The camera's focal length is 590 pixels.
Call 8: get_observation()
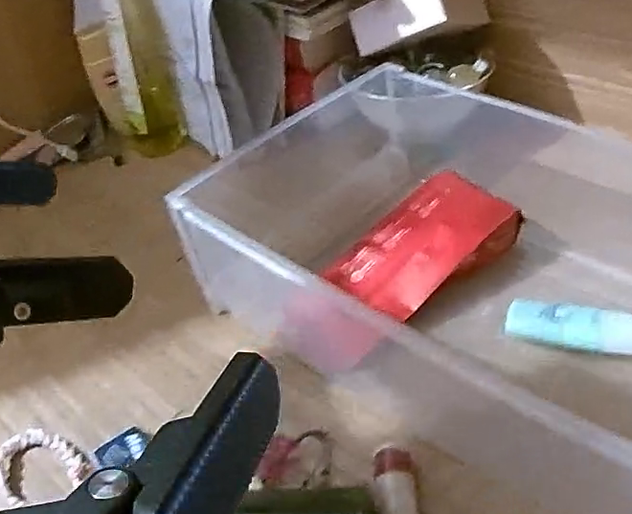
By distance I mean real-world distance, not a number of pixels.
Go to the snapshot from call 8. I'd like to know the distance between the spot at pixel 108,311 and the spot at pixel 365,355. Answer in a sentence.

It's about 9.9 centimetres.

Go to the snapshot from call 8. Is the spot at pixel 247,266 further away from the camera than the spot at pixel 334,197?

nope

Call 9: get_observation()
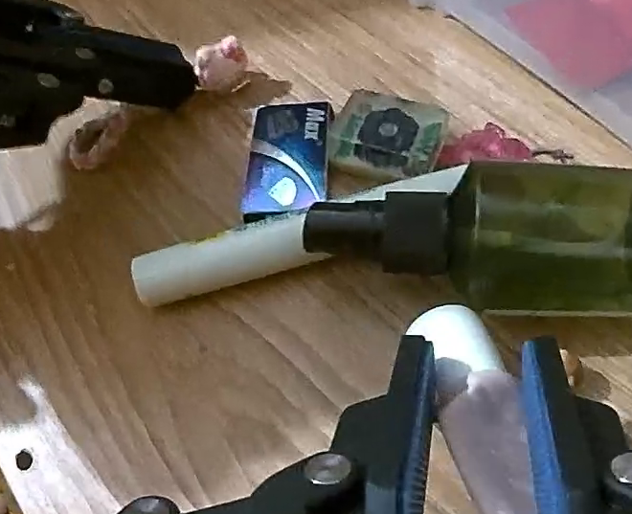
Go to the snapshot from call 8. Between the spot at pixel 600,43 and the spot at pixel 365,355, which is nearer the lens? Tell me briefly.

The spot at pixel 365,355, it seems.

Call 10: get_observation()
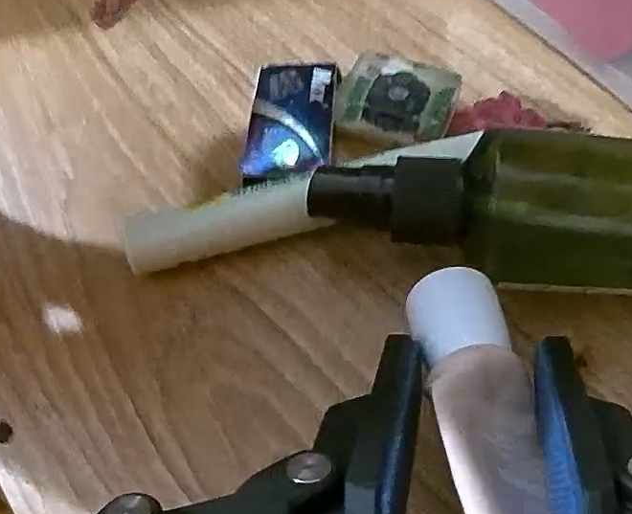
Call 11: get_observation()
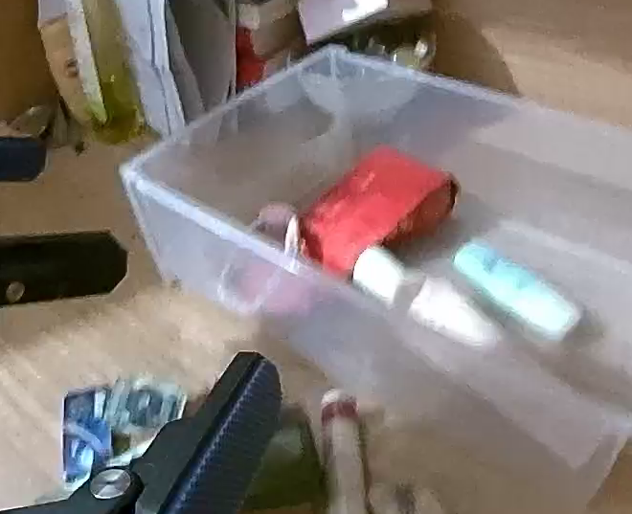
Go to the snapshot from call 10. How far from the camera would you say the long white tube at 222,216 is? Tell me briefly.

Close to 15.7 centimetres.

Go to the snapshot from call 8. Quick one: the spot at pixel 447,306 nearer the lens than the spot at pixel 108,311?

nope

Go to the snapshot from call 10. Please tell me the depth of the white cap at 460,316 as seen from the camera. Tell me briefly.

11.8 centimetres, roughly.

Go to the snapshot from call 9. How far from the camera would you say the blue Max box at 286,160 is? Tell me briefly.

Around 19.2 centimetres.

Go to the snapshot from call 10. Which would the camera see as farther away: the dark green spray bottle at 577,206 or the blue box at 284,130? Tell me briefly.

The blue box, by depth.

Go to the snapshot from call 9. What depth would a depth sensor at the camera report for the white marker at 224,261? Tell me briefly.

16.7 centimetres from the camera.

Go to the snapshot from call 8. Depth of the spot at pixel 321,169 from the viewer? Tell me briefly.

Depth: 33.5 centimetres.

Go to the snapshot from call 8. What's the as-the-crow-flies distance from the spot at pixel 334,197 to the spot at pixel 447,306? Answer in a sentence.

It comes to 9.7 centimetres.

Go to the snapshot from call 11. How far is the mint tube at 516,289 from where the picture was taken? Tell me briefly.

27.0 centimetres from the camera.

